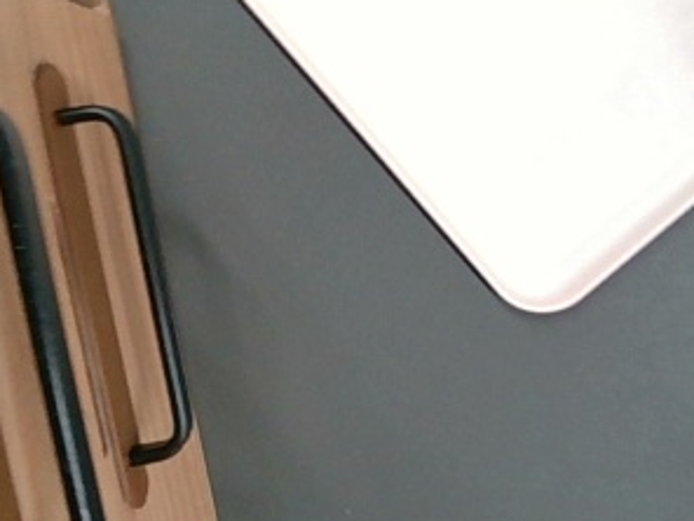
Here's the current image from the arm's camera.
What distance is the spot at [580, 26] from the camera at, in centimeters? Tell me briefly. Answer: The distance from the camera to the spot at [580, 26] is 51.4 cm.
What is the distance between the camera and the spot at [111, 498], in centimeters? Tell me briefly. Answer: From where the picture was taken, the spot at [111, 498] is about 40.3 cm away.
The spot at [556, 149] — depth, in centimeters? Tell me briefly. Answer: Looking through the camera, the spot at [556, 149] is about 52.4 cm away.
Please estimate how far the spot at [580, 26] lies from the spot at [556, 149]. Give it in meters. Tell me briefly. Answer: The distance separating the spot at [580, 26] and the spot at [556, 149] is roughly 0.071 m.
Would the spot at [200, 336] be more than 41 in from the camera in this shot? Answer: No
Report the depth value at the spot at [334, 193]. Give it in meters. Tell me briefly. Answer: The depth of the spot at [334, 193] is 0.537 m.
